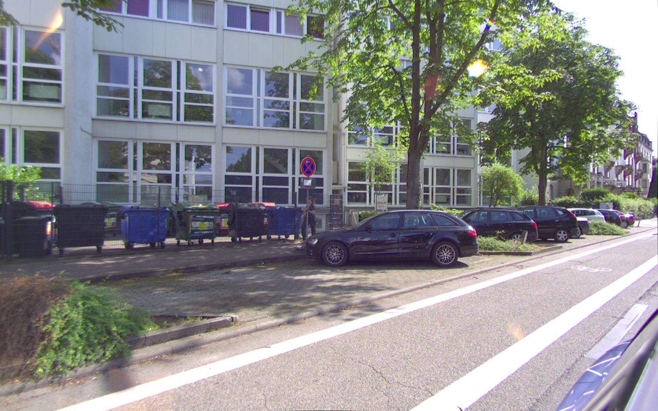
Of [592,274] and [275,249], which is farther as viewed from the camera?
[275,249]

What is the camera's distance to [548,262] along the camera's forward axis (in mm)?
9216

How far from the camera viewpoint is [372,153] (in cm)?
1853

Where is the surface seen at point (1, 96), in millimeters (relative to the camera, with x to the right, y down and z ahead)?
(-12474, -3906, 13146)

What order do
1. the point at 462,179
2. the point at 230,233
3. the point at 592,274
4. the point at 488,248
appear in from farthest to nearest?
1. the point at 462,179
2. the point at 230,233
3. the point at 488,248
4. the point at 592,274

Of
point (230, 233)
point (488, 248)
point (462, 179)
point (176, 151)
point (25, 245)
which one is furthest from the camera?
point (462, 179)

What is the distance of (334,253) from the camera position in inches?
345

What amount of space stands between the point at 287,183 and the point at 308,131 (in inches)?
109

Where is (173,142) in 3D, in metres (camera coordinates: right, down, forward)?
(-7.00, -2.63, 15.80)

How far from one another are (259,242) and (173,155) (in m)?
6.62

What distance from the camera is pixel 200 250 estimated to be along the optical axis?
10560 millimetres

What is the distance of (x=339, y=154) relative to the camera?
22340 mm

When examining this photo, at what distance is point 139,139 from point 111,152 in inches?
112

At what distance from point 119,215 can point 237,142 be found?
7277mm

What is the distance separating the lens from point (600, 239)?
51.3ft

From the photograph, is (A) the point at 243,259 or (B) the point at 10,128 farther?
(B) the point at 10,128

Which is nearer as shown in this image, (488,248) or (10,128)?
(488,248)

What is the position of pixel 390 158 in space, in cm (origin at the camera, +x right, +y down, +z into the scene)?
(390, -250, 2020)

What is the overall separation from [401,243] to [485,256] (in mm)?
3232

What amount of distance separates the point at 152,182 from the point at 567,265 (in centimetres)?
1792

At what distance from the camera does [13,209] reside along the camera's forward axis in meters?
9.49

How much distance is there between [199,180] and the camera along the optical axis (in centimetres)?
1639

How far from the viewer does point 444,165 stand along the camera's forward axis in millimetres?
25237
